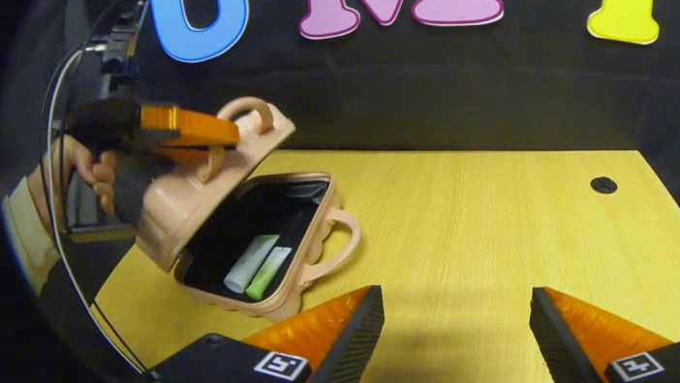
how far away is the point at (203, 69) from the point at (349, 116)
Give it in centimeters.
about 37.9cm
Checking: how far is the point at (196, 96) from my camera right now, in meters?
about 0.715m
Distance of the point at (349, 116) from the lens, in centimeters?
about 65.3cm
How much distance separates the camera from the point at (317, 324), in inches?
about 4.7in
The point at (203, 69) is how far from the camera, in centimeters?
about 63.4cm
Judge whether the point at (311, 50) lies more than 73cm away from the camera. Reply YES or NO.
NO
